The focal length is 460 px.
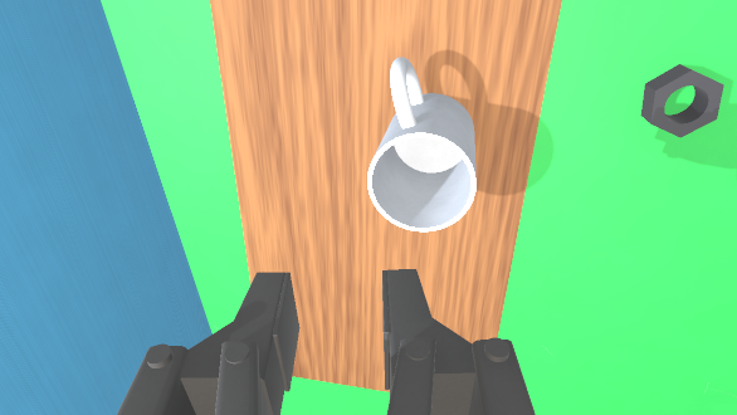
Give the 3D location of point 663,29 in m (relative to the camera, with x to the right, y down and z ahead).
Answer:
(0.191, -0.115, 0.297)

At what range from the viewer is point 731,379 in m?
0.411

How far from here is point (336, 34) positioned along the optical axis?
13.28 inches

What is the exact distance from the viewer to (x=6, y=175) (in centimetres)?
55.1

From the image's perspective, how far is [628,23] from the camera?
0.299 m

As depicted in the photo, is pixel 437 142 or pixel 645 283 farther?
pixel 645 283

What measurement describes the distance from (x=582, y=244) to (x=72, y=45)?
0.698 m

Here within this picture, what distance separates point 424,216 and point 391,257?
0.401 ft

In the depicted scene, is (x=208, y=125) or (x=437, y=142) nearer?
(x=437, y=142)

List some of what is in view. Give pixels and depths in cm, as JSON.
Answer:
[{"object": "nut", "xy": [689, 116], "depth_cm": 30.7}, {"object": "mug", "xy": [423, 166], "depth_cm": 36.8}]

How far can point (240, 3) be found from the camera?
34.0 cm

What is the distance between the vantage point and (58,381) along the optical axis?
618 mm

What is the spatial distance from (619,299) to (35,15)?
0.747m

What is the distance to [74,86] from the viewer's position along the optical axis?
2.122 feet

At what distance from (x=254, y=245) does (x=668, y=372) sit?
1.326 ft

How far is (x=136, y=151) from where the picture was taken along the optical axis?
76.6 cm

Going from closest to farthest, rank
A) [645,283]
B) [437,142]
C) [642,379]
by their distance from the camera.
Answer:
[437,142] < [645,283] < [642,379]

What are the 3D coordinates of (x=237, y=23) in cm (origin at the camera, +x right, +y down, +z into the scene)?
(-9.9, -13.9, 34.7)
